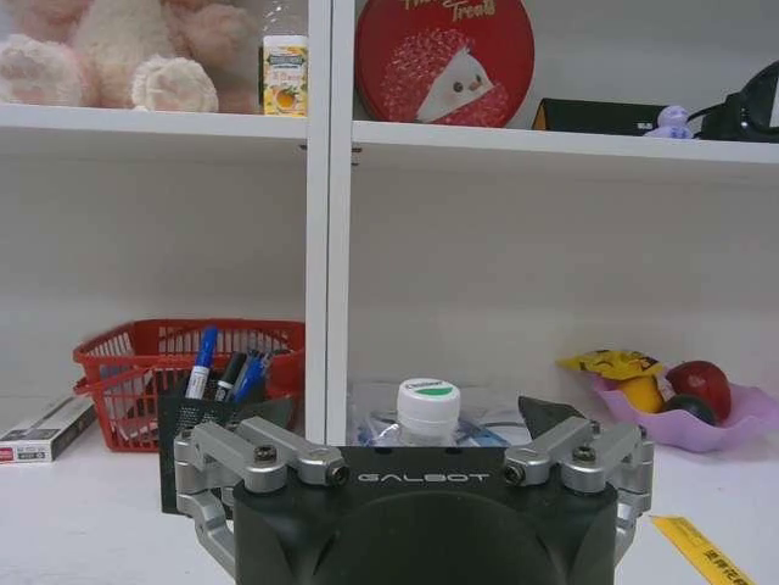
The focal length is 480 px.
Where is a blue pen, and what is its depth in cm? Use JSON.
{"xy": [199, 378], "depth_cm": 45.1}
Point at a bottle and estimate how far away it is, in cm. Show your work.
Location: (429, 402)
Edge pixels: (397, 411), (459, 411)
Size in pixels = 459 - 397 = 62 px
Physical size ~ 3.1 cm
Depth = focal length * physical size / size in pixels = 480 * 3.1 / 62 = 24.0 cm
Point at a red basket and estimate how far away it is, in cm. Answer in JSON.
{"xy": [134, 362], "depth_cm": 48.2}
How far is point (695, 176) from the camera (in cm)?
57.1
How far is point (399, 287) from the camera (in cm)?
67.9
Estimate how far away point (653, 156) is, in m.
0.435
